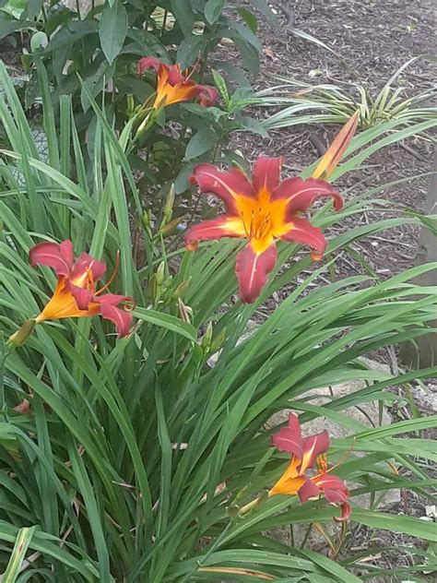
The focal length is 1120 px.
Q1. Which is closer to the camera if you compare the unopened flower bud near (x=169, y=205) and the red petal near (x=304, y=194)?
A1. The red petal is closest.

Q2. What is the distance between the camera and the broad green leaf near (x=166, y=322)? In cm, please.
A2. It's about 88.4 centimetres away.

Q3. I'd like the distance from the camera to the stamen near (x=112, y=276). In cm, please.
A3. Around 100.2 centimetres.

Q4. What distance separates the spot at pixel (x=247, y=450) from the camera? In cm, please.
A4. It's 103.3 centimetres away.

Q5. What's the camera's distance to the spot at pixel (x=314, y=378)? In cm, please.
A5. I'd say 103.3 centimetres.

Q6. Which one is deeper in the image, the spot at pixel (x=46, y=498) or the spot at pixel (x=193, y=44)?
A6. That would be the spot at pixel (x=193, y=44).

